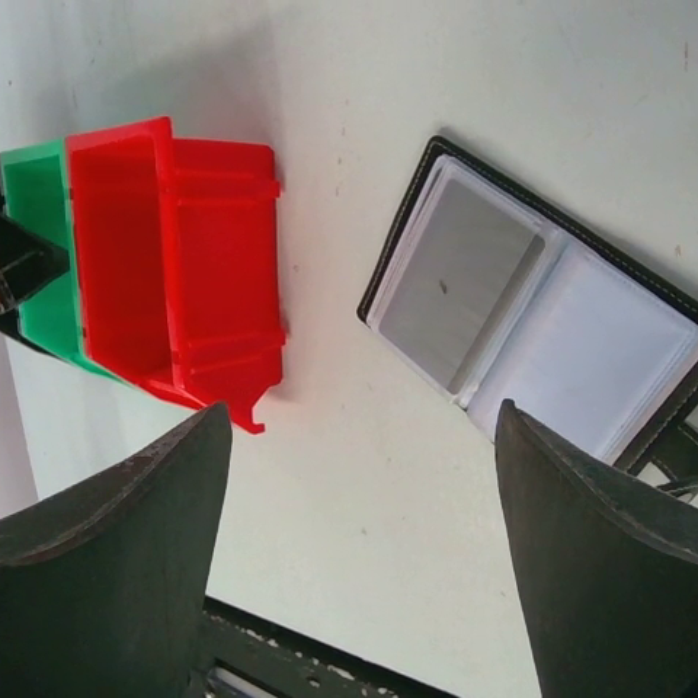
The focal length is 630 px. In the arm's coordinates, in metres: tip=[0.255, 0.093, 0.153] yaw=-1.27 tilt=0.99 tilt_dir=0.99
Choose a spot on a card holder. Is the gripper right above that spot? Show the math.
Card holder: pixel (604, 356)
Going straight down, the gripper lands at: (612, 342)
Offset right in the image ≈ -0.003 m
Offset up in the image ≈ -0.006 m
Image right, in the arm's axes = (cos(yaw), sin(yaw)) = (cos(-1.27), sin(-1.27)) = (0.296, -0.955)
Image up, in the arm's axes = (-sin(yaw), cos(yaw)) = (0.955, 0.296)
Move = offset right × image right + offset up × image up = -0.003 × (0.296, -0.955) + (-0.006) × (0.955, 0.296) = (-0.007, 0.001) m
Goal = tip + move = (0.255, 0.093) + (-0.007, 0.001) = (0.248, 0.094) m
Distance to move = √((-0.007)² + 0.001²) = 0.007 m
Lined up (within 0.02 m)? 0.007 < 0.02, so yes
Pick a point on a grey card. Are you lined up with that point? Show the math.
Grey card: pixel (458, 284)
Going straight down, the gripper lands at: (612, 342)
Offset right in the image ≈ -0.070 m
Offset up in the image ≈ 0.020 m
Image right, in the arm's axes = (cos(yaw), sin(yaw)) = (cos(-1.27), sin(-1.27)) = (0.296, -0.955)
Image up, in the arm's axes = (-sin(yaw), cos(yaw)) = (0.955, 0.296)
Move = offset right × image right + offset up × image up = -0.070 × (0.296, -0.955) + 0.020 × (0.955, 0.296) = (-0.002, 0.073) m
Goal = tip + move = (0.255, 0.093) + (-0.002, 0.073) = (0.253, 0.166) m
Distance to move = √((-0.002)² + 0.073²) = 0.073 m
Lined up (within 0.02 m)? 0.073 ≥ 0.02, so no
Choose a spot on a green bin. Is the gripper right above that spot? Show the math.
Green bin: pixel (42, 189)
Going straight down, the gripper lands at: (612, 342)
Offset right in the image ≈ -0.426 m
Offset up in the image ≈ 0.075 m
Image right, in the arm's axes = (cos(yaw), sin(yaw)) = (cos(-1.27), sin(-1.27)) = (0.296, -0.955)
Image up, in the arm's axes = (-sin(yaw), cos(yaw)) = (0.955, 0.296)
Move = offset right × image right + offset up × image up = -0.426 × (0.296, -0.955) + 0.075 × (0.955, 0.296) = (-0.054, 0.429) m
Goal = tip + move = (0.255, 0.093) + (-0.054, 0.429) = (0.201, 0.522) m
Distance to move = √((-0.054)² + 0.429²) = 0.432 m
Lined up (within 0.02 m)? 0.432 ≥ 0.02, so no
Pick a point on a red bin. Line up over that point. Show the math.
Red bin: pixel (182, 262)
Going straight down, the gripper lands at: (612, 342)
Offset right in the image ≈ -0.200 m
Offset up in the image ≈ 0.026 m
Image right, in the arm's axes = (cos(yaw), sin(yaw)) = (cos(-1.27), sin(-1.27)) = (0.296, -0.955)
Image up, in the arm's axes = (-sin(yaw), cos(yaw)) = (0.955, 0.296)
Move = offset right × image right + offset up × image up = -0.200 × (0.296, -0.955) + 0.026 × (0.955, 0.296) = (-0.034, 0.199) m
Goal = tip + move = (0.255, 0.093) + (-0.034, 0.199) = (0.221, 0.292) m
Distance to move = √((-0.034)² + 0.199²) = 0.202 m
Already lined up (within 0.02 m)? 0.202 ≥ 0.02, so no
